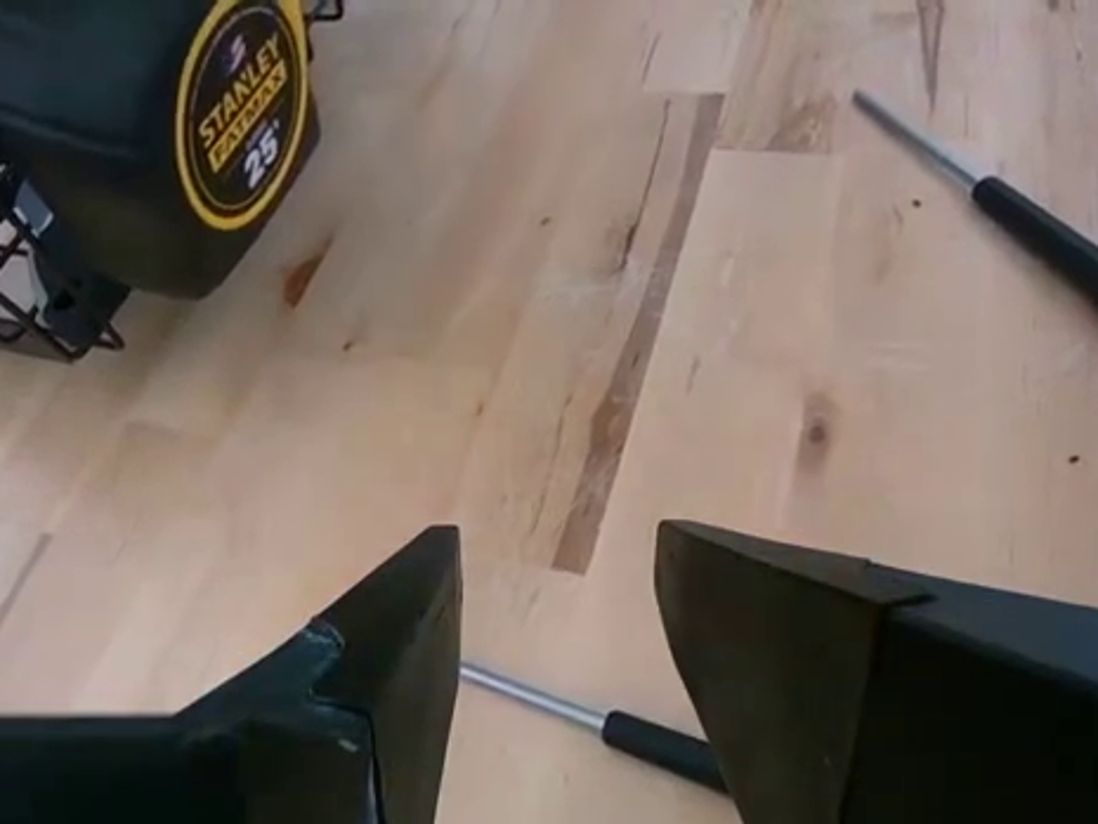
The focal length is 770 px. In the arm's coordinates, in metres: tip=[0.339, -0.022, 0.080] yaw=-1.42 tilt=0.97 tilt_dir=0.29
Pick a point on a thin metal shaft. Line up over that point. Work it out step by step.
Thin metal shaft: at (579, 716)
Where the gripper would land: (614, 717)
Gap right in the picture ≈ -0.009 m
Gap up in the picture ≈ 0.001 m
Picture right, in the arm's axes = (cos(yaw), sin(yaw)) = (cos(-1.42), sin(-1.42)) = (0.150, -0.989)
Picture up, in the arm's axes = (-sin(yaw), cos(yaw)) = (0.989, 0.150)
Move = gap right × picture right + gap up × picture up = -0.009 × (0.150, -0.989) + 0.001 × (0.989, 0.150) = (0.000, 0.009) m
Goal = tip + move = (0.339, -0.022) + (0.000, 0.009) = (0.339, -0.013) m
Distance to move = √(0.000² + 0.009²) = 0.009 m
Lined up already (within 0.02 m)? 0.009 < 0.02, so yes
